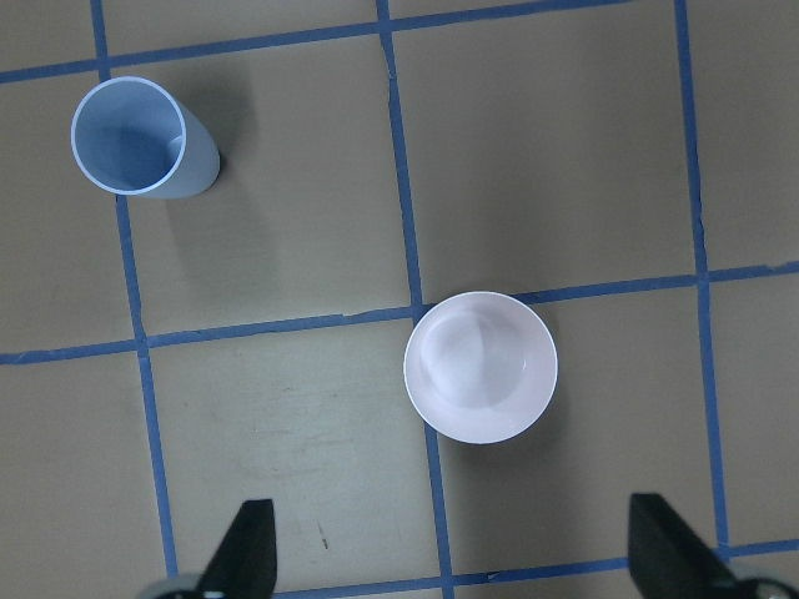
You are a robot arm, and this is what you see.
How far forward must the end effector still travel before its fingertips draw level with the pink bowl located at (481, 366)? A rough figure will do. -> Approximately 33 cm
Left/right offset of the pink bowl with respect to the end effector? A rough figure will do. -> 5 cm to the right
